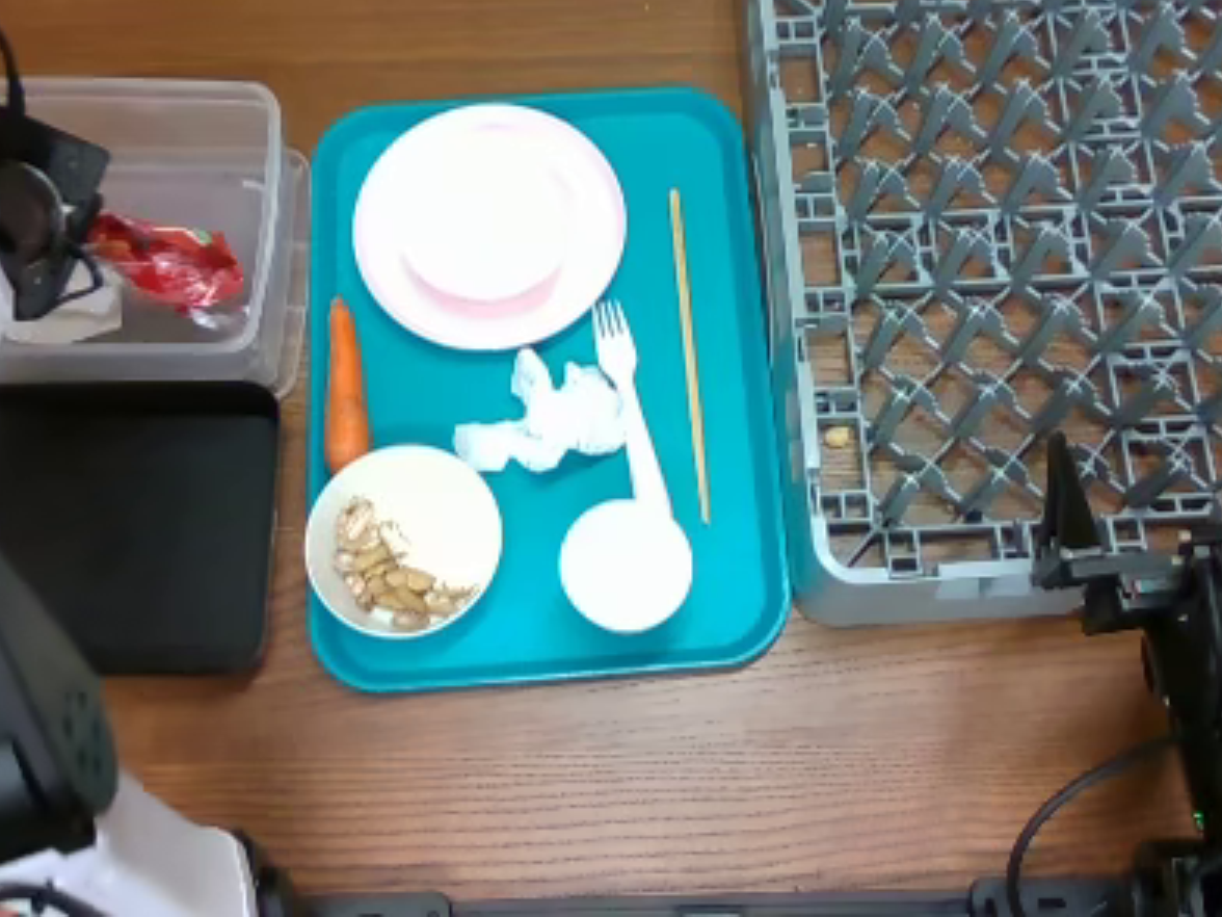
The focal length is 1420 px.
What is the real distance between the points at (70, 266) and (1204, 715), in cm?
63.0
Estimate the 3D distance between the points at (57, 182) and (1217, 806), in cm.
66.3
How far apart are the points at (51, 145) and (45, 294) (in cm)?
8.1
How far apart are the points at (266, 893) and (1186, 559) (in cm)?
47.6
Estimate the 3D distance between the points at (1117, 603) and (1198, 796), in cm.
9.6
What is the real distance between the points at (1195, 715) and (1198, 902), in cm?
8.4
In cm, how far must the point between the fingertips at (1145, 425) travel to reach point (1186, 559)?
8.8
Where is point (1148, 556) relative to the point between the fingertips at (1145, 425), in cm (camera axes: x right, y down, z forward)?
-2.0, 6.0, -6.0
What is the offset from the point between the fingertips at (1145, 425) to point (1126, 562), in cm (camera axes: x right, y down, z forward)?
-3.1, 6.3, -6.1
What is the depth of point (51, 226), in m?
0.726
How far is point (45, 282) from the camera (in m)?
0.771
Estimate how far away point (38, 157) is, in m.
0.762
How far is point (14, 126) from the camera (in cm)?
75.8
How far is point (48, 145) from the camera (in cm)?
76.2
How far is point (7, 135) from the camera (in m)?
0.758
